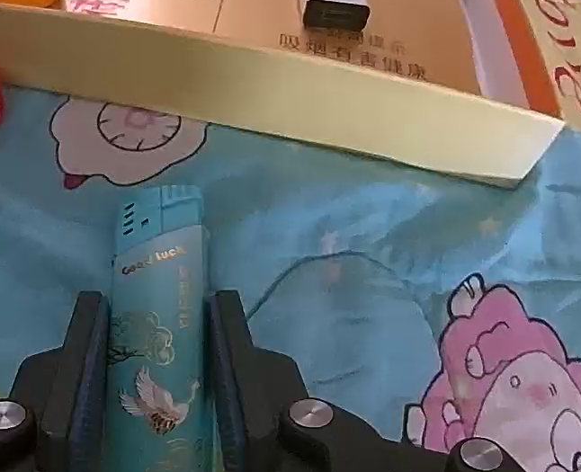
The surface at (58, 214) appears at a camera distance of 0.137 m.
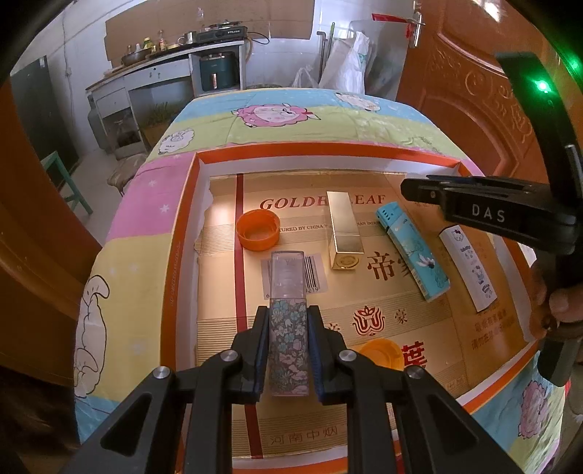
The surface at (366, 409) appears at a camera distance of 0.053 m.
